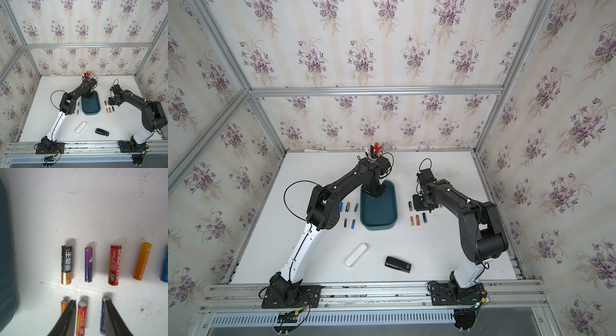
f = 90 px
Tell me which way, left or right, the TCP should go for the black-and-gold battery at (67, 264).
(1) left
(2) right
1
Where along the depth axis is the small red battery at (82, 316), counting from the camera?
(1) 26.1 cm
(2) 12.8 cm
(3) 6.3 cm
2
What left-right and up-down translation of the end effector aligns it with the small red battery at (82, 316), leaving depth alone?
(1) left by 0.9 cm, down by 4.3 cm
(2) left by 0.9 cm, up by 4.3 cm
1
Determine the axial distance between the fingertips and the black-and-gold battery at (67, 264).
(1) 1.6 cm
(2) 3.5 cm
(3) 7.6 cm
2
